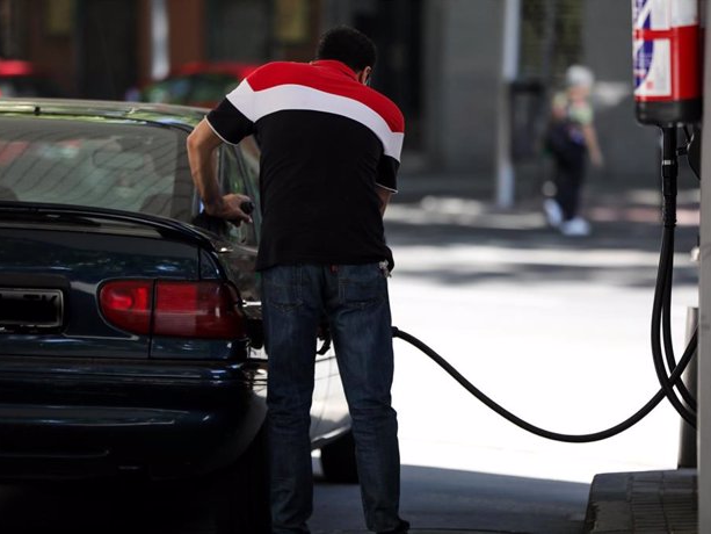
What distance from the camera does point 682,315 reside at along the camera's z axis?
2584 cm

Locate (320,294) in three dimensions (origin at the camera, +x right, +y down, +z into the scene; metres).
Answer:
(-0.10, 0.08, 10.81)

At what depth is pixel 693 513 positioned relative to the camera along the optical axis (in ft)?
40.3

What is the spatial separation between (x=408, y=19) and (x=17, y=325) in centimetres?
5072

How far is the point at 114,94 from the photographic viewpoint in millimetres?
67981

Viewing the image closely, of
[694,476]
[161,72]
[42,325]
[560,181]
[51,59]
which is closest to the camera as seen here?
[42,325]

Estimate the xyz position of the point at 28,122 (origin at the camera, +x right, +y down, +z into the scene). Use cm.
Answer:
(-114, -50, 1260)

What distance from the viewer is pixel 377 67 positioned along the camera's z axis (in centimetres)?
6063

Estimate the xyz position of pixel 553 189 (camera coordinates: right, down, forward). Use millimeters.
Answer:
(2225, -865, 40573)

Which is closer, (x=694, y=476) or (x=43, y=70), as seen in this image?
(x=694, y=476)

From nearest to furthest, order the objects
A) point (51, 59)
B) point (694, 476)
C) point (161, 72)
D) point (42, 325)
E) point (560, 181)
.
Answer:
point (42, 325), point (694, 476), point (560, 181), point (161, 72), point (51, 59)

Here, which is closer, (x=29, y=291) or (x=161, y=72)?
(x=29, y=291)

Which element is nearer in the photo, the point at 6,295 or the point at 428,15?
the point at 6,295

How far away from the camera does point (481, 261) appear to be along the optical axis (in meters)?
34.2

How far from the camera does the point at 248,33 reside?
214 ft

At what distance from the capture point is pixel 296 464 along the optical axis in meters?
11.0

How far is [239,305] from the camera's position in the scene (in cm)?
1106

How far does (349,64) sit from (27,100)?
2330 millimetres

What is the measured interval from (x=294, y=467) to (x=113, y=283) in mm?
804

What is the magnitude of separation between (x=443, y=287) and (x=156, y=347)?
1893 centimetres

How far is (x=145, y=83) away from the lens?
65.3 meters

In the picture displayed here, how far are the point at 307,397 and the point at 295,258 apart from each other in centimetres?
50

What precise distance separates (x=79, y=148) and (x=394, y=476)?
2027 mm
